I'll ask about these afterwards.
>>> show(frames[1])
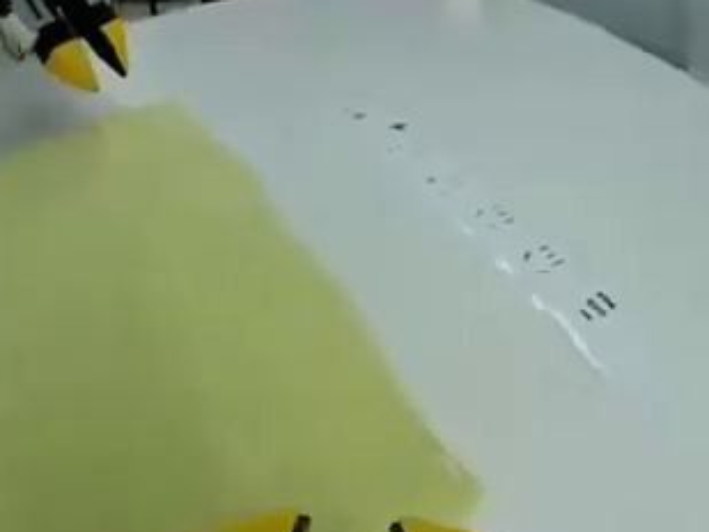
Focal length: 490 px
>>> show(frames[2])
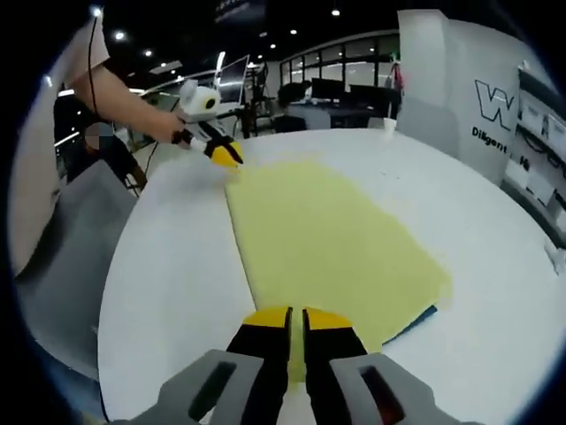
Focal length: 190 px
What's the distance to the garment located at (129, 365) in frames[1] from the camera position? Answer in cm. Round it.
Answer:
I'd say 20 centimetres.
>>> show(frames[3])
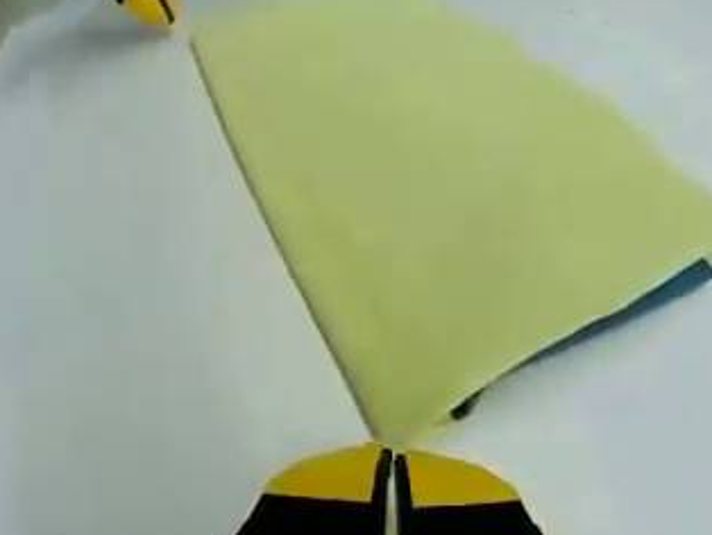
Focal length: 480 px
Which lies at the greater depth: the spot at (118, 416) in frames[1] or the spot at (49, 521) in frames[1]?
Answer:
The spot at (118, 416) in frames[1] lies farther out.
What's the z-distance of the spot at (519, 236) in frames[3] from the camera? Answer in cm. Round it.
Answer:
Roughly 19 centimetres.
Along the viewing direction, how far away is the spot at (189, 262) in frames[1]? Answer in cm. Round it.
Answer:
Maybe 25 centimetres.
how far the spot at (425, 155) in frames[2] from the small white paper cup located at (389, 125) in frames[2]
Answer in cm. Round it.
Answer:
About 28 centimetres, straight-line.
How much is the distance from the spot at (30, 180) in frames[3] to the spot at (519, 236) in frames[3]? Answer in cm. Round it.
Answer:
It comes to 28 centimetres.
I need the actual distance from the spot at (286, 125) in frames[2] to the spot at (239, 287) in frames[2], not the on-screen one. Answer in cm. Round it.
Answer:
Just about 280 centimetres.
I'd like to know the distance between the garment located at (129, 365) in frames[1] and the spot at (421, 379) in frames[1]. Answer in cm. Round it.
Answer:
Roughly 13 centimetres.
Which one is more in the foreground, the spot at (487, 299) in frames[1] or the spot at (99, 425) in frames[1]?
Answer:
The spot at (99, 425) in frames[1], by the look of it.
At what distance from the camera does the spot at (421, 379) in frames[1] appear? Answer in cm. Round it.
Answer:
The spot at (421, 379) in frames[1] sits about 21 centimetres away.
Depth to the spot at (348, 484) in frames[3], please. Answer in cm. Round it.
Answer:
The camera is 9 centimetres from the spot at (348, 484) in frames[3].
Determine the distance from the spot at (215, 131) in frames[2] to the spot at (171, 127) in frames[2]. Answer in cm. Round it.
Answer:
Approximately 9 centimetres.
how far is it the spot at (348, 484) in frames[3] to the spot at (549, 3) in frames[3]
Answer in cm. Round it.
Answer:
About 49 centimetres, straight-line.
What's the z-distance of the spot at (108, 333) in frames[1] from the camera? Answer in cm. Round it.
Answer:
Depth: 21 centimetres.
